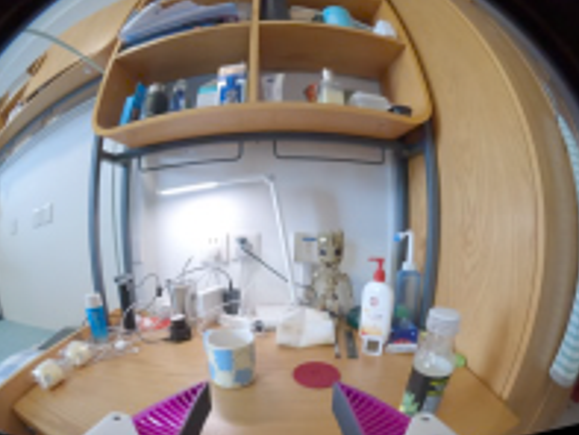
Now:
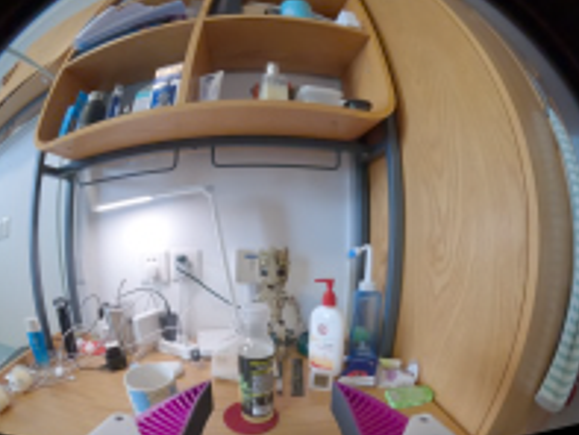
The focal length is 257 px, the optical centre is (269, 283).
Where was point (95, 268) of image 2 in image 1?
[154, 249]
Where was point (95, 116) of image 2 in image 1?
[159, 107]
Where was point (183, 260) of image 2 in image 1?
[244, 241]
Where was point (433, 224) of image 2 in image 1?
[464, 215]
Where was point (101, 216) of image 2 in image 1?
[161, 200]
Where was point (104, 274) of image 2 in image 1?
[163, 255]
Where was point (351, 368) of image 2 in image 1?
[396, 337]
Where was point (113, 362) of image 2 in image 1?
[178, 334]
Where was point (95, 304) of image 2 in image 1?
[154, 282]
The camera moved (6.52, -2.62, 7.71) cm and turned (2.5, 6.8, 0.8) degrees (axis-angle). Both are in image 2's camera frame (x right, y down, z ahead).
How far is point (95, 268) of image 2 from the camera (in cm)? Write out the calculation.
Same point in image 1: (154, 249)
Lens distortion: too large to triangulate
Estimated depth ≈ 64.7 cm
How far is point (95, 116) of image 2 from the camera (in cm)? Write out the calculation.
Same point in image 1: (159, 107)
Lens distortion: too large to triangulate
Estimated depth ≈ 36.8 cm
